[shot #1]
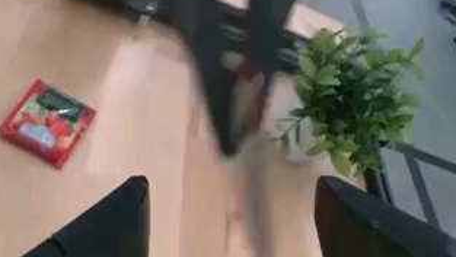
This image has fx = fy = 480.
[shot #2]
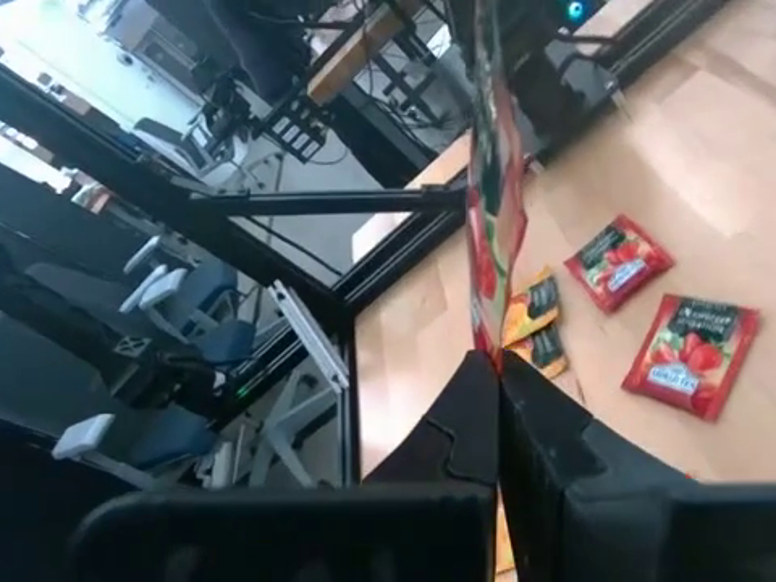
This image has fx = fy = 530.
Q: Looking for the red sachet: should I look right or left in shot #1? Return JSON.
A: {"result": "left"}
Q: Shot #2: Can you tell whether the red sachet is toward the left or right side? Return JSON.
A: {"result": "right"}
